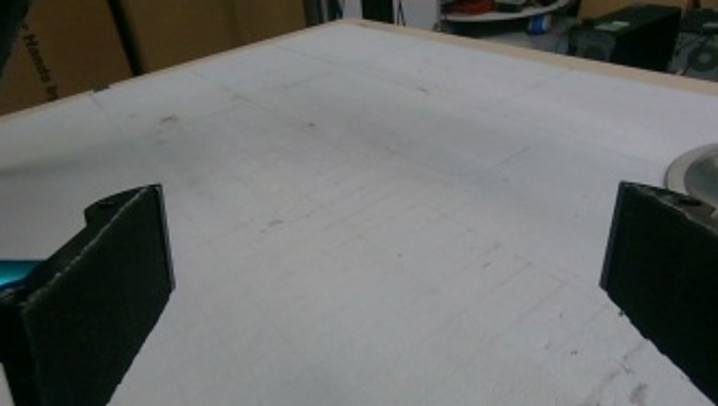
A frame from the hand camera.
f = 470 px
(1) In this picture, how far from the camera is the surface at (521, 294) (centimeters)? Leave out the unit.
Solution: 22.2
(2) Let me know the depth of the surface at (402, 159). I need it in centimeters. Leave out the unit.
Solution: 34.1
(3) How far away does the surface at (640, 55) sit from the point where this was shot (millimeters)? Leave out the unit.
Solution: 1618
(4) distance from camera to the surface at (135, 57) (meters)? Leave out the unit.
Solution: 1.535
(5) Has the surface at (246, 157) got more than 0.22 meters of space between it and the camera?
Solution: Yes
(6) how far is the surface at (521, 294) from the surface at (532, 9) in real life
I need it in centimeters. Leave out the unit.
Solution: 301.7
